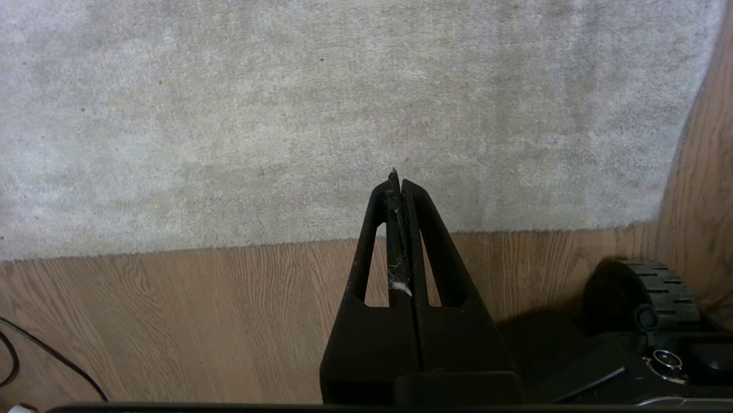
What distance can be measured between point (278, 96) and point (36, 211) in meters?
0.421

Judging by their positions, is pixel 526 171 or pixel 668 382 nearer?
pixel 668 382

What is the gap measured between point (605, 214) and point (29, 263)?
876 millimetres

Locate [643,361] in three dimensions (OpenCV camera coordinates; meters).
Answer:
(0.266, 0.139, 0.345)

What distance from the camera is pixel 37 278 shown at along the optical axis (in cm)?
61.5

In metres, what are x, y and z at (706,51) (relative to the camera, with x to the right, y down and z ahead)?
(0.380, -0.180, 0.402)

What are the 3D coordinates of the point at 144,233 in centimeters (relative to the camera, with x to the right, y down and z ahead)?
(-32.8, 2.9, 54.7)

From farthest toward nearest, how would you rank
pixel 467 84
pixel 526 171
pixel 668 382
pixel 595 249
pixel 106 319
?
pixel 106 319 → pixel 595 249 → pixel 526 171 → pixel 467 84 → pixel 668 382

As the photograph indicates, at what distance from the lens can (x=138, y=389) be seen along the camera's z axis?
0.714 metres

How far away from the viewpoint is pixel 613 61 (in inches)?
16.24

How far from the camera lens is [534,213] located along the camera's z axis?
19.34 inches

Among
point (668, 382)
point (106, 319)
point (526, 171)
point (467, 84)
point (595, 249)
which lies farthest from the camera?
point (106, 319)

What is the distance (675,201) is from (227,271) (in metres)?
0.650

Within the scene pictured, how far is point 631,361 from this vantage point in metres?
0.344

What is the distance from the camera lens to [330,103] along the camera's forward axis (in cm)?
44.9

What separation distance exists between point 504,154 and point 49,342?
852 millimetres

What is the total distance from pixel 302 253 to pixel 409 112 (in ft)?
0.846

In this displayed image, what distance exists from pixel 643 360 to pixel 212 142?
1.753ft

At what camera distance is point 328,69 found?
433 mm

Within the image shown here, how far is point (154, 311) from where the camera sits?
62.3cm

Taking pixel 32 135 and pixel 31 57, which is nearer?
pixel 31 57

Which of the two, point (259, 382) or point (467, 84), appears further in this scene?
point (259, 382)

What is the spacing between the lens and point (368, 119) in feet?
1.495
